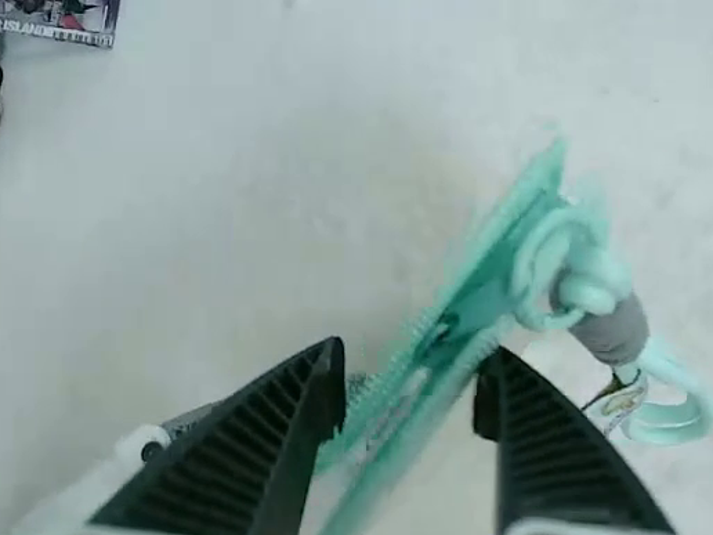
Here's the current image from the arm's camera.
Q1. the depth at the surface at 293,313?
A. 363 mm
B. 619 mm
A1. A

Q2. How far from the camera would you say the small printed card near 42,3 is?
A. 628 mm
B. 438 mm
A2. B

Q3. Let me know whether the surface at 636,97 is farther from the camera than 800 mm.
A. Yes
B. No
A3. B

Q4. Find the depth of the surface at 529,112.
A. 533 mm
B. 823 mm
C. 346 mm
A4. C

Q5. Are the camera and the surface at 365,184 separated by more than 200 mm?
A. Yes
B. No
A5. A

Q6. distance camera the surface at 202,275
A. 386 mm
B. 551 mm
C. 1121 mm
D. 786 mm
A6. A

